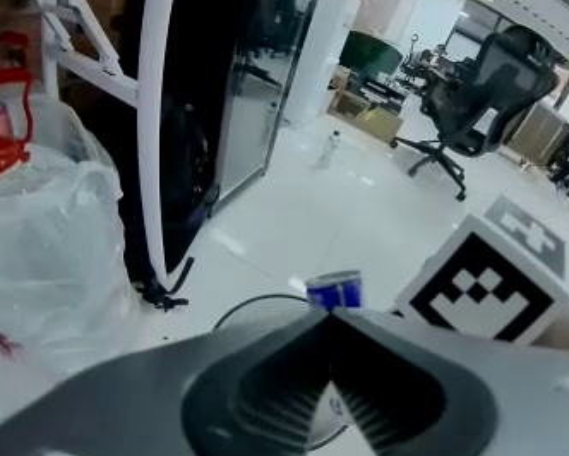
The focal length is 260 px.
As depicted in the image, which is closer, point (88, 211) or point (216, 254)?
point (88, 211)

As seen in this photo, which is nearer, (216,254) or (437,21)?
(216,254)

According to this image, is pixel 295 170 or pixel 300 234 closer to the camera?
pixel 300 234

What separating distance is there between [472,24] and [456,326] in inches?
239.61

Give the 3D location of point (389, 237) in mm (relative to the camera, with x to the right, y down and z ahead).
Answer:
(439, 48, 1033)

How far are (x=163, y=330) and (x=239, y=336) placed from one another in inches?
23.50

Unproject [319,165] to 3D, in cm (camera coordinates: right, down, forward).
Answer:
(17.6, -31.7, 127.1)

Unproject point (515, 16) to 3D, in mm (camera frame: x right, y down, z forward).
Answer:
(4263, -3863, 2657)

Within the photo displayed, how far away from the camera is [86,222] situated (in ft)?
0.905

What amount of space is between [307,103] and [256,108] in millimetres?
799

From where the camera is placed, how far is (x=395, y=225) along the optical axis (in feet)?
3.608

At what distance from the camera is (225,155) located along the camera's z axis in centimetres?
69.4

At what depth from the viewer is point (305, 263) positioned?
0.831m

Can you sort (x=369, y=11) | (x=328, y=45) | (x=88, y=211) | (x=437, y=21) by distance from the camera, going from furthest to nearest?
(x=437, y=21) > (x=369, y=11) > (x=328, y=45) > (x=88, y=211)

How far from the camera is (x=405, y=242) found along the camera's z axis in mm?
1032

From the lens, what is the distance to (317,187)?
1132mm

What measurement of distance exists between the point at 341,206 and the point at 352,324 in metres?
1.025

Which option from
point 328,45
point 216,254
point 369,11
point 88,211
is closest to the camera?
point 88,211

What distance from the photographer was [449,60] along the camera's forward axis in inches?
143.90

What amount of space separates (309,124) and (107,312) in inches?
61.02

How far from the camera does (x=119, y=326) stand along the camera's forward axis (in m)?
0.424

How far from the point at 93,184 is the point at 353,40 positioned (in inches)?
103.26

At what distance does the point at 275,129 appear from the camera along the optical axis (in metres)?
0.925
